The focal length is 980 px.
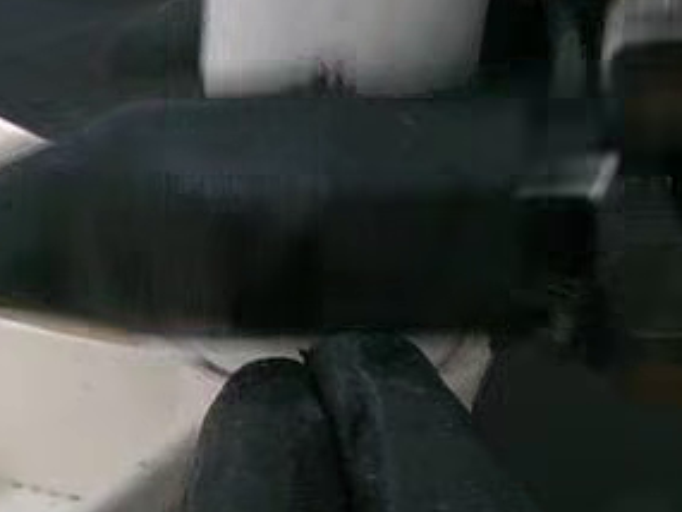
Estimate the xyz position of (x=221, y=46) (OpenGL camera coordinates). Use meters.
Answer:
(-0.014, 0.024, -0.114)

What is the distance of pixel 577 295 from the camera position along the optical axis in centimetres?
9.9

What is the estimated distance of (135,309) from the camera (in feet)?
0.325

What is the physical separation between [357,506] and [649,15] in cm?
5.5

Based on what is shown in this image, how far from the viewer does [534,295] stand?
0.099 meters

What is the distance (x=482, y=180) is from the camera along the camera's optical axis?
0.095 m

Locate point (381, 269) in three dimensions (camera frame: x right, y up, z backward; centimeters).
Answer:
(0.4, -0.1, -9.7)

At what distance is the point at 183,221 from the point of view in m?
0.094

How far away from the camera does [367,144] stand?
0.313 feet

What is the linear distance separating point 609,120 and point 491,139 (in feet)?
0.036

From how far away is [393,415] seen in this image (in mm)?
77

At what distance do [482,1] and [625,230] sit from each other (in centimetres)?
3.3

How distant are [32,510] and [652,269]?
0.372 feet

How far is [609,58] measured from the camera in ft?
0.314

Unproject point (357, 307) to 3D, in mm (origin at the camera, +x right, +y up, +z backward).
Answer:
(1, -5, -98)

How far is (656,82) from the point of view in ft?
0.310
